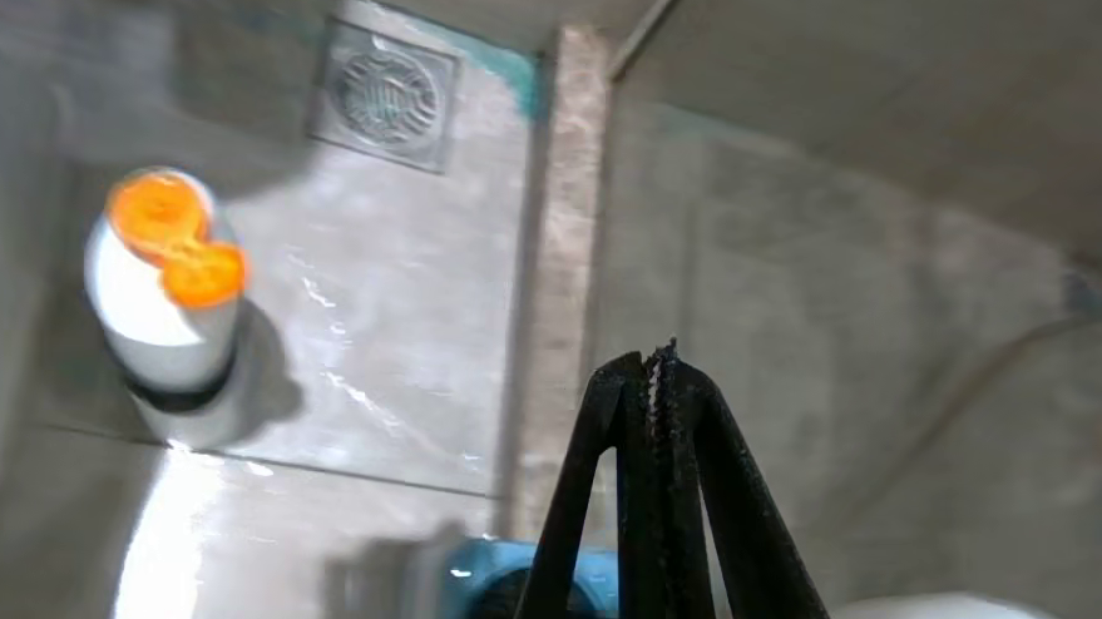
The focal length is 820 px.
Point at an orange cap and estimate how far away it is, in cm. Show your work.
Location: (156, 204)
Endpoints: (117, 233), (197, 192)
Size in the image = sqrt((197 - 117)^2 + (233 - 192)^2) = 90 px
Physical size ≈ 3.2 cm
Depth = focal length * physical size / size in the image = 820 * 3.2 / 90 = 29.2 cm
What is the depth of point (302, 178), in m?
0.585
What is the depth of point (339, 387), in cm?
56.8
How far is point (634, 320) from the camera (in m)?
0.609
